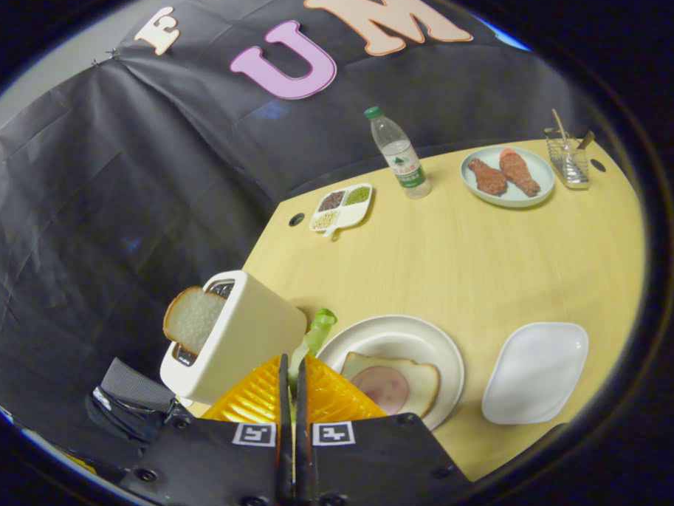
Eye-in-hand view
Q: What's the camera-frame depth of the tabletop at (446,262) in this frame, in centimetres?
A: 36.7 centimetres.
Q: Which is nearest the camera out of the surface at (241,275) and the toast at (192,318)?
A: The toast at (192,318).
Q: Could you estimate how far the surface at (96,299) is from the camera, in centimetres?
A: 46.3 centimetres.
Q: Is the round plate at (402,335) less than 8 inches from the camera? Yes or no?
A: No.
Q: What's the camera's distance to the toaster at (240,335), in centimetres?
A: 27.2 centimetres.
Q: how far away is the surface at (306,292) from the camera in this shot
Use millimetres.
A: 474 millimetres.
